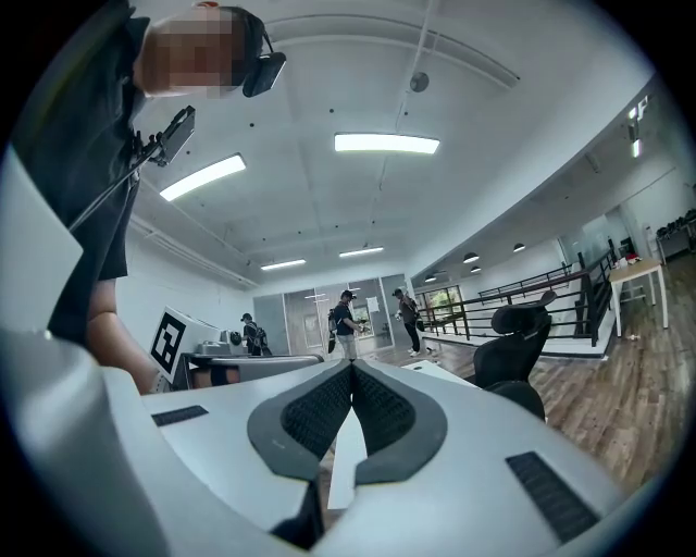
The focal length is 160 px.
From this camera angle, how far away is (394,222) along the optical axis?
464.2 centimetres

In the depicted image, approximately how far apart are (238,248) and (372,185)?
4.15 metres

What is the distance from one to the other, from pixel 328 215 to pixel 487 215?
11.006 ft

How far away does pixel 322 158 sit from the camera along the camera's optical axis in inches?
91.18

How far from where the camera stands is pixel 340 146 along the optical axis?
1395 millimetres

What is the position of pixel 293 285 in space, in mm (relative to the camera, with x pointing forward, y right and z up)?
(5169, -1907, -234)

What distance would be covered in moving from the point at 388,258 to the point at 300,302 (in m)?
3.30

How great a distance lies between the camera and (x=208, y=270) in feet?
10.48

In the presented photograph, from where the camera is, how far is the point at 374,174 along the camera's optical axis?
111.64 inches

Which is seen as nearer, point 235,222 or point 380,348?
point 235,222

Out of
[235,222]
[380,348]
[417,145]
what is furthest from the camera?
[380,348]

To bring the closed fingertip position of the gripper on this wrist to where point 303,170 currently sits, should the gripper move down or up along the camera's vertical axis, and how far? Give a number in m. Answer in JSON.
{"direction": "up", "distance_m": 1.920}

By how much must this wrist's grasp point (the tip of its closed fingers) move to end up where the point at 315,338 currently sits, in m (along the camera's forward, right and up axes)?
(4.798, -1.110, -1.845)

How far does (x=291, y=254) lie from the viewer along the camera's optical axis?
5160 millimetres

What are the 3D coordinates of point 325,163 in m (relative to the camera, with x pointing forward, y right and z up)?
(2.427, -0.437, 1.942)

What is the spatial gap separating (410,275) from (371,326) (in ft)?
7.14

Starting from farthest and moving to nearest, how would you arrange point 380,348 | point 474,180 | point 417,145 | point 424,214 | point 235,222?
1. point 380,348
2. point 424,214
3. point 235,222
4. point 474,180
5. point 417,145

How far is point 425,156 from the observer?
2434mm

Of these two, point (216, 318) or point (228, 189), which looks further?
point (216, 318)

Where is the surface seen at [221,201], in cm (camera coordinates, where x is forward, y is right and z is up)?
(258.2, -259.2, 152.7)

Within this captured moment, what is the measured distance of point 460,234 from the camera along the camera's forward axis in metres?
2.91

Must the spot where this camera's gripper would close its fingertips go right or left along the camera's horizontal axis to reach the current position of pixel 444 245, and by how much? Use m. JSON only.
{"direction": "right", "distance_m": 2.177}

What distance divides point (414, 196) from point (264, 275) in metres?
5.09

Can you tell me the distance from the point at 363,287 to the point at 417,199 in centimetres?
306.0

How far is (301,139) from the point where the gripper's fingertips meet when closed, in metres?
2.84

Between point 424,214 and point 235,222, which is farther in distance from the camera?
point 424,214

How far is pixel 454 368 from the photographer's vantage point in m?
2.25
